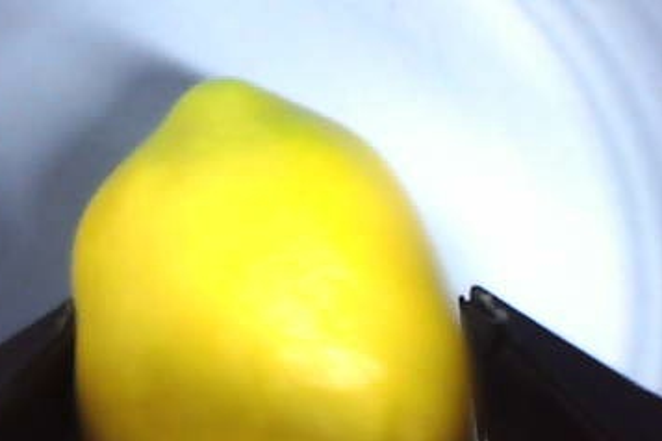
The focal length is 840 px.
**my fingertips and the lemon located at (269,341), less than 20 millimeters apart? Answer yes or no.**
No

